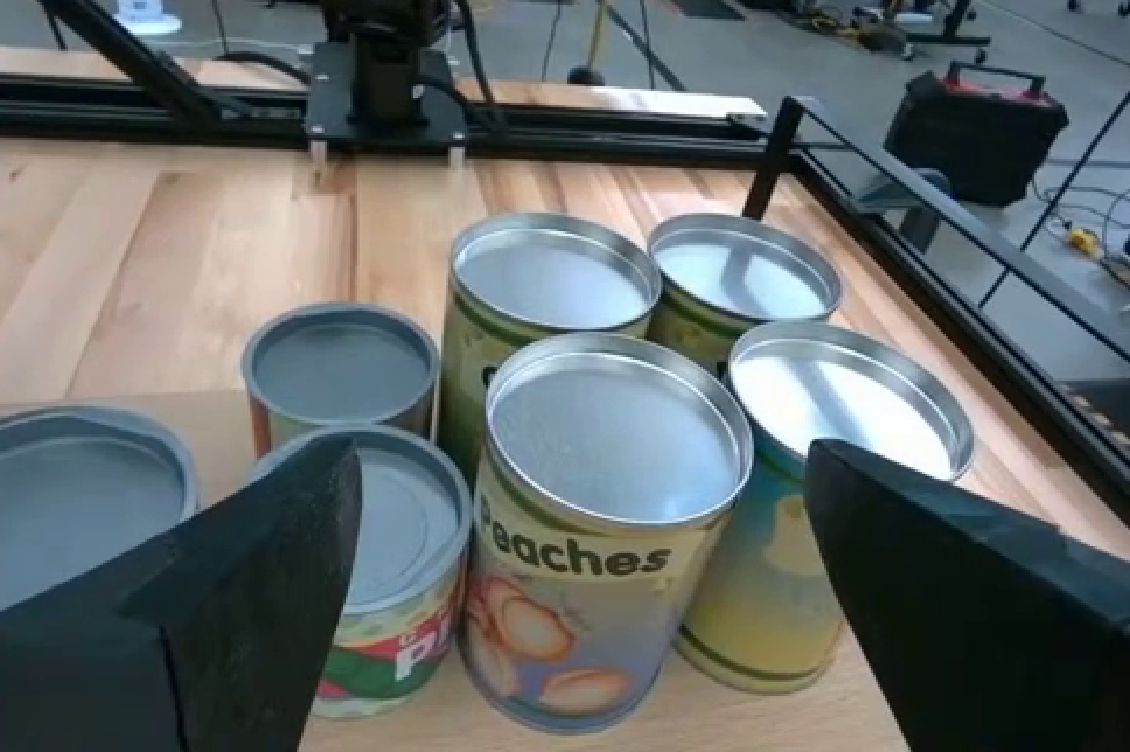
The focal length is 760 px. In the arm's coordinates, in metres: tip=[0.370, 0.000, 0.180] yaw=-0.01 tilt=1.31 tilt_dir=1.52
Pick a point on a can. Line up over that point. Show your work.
Can: at (619, 437)
Where the gripper would land: below the image
Offset right in the image ≈ 0.020 m
Offset up in the image ≈ 0.061 m
Image right, in the arm's axes = (cos(yaw), sin(yaw)) = (cos(-0.01), sin(-0.01)) = (1.000, -0.010)
Image up, in the arm's axes = (-sin(yaw), cos(yaw)) = (0.010, 1.000)
Move = offset right × image right + offset up × image up = 0.020 × (1.000, -0.010) + 0.061 × (0.010, 1.000) = (0.021, 0.061) m
Target = tip + move = (0.370, 0.000) + (0.021, 0.061) = (0.391, 0.061) m
Distance to move = √(0.021² + 0.061²) = 0.065 m
Lined up to begin with (within 0.02 m)? 0.065 ≥ 0.02, so no
